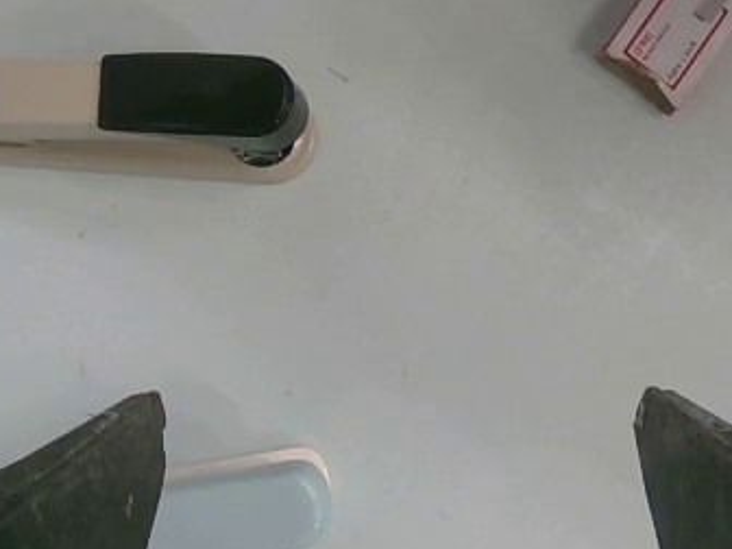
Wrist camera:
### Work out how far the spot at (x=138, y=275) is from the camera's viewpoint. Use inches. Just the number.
12.8

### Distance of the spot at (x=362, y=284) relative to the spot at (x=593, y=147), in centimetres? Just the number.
11.1

